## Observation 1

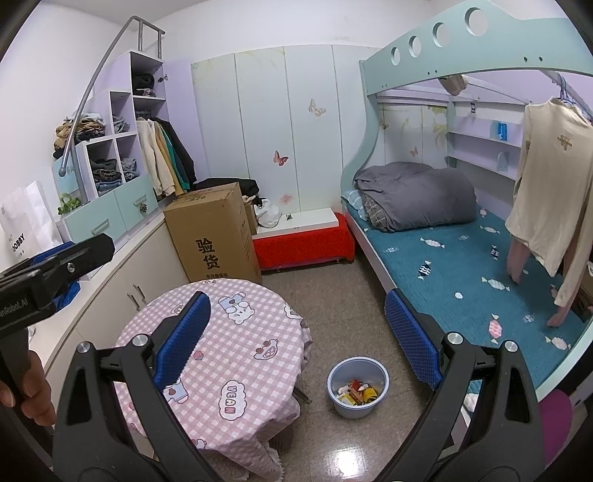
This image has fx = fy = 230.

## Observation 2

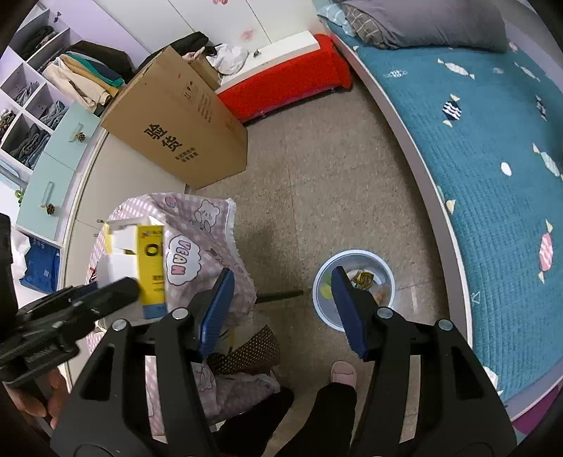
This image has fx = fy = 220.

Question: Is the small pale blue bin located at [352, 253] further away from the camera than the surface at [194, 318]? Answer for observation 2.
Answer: Yes.

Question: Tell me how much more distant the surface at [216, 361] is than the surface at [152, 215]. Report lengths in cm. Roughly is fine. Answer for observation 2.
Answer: 9

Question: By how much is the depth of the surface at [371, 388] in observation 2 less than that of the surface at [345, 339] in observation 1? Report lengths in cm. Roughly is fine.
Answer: 118

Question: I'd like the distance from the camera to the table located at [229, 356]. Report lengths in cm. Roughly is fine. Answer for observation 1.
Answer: 46

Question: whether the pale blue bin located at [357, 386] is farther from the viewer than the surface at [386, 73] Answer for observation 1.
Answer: No.

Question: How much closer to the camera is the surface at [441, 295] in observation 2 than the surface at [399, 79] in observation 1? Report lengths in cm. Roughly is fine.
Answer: 39

